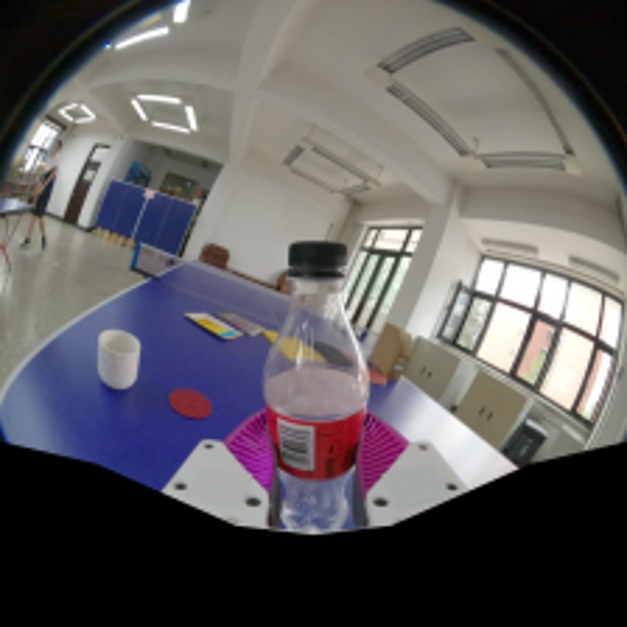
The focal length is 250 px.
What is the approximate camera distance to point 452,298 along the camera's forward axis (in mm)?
3857

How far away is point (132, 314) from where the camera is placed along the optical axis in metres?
0.629

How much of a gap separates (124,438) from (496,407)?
3282 millimetres

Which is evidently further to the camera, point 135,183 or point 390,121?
point 135,183

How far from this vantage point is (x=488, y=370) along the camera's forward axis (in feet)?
10.606

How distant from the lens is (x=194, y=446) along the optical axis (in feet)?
1.052

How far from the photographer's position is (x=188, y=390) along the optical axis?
0.456m

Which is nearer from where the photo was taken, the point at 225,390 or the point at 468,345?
the point at 225,390

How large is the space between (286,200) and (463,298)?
5009 millimetres

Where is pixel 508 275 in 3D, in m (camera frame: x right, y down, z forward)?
(3.584, -0.685, 3.398)

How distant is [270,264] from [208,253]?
1.742 m

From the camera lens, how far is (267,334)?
3.519 feet

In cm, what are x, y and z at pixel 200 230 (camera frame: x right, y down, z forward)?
(-283.3, -204.0, 539.7)

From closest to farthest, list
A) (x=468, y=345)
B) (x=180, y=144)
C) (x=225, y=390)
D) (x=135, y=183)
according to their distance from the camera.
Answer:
(x=225, y=390) → (x=468, y=345) → (x=180, y=144) → (x=135, y=183)

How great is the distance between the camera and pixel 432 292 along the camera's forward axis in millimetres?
3528

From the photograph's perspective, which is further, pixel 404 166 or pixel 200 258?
pixel 200 258

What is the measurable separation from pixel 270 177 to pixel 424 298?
504.3 centimetres

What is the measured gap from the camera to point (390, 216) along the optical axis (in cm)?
523.1

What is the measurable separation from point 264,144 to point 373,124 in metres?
3.353

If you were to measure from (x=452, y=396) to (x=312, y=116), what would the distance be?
4.354 meters

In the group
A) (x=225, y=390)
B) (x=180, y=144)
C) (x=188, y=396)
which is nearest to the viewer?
(x=188, y=396)

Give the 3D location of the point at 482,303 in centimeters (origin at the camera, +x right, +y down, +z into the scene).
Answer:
(318.0, -17.2, 380.5)

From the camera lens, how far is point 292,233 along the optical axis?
6.500 m
